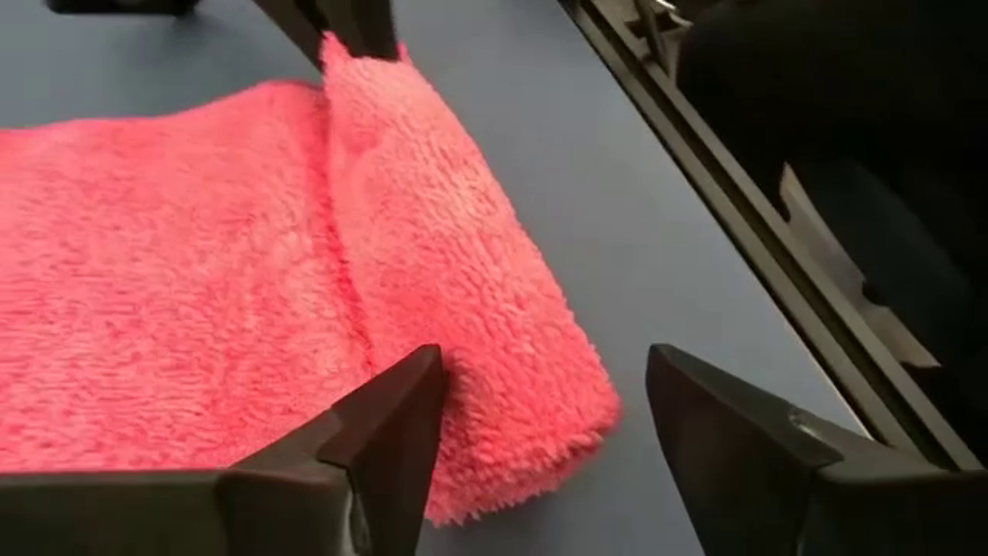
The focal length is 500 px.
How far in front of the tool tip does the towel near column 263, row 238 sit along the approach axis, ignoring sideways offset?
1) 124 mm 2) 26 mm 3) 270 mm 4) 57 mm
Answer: 4
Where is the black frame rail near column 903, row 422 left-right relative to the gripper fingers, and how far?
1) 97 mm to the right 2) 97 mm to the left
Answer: 1
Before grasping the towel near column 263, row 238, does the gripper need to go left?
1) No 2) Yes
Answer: 2
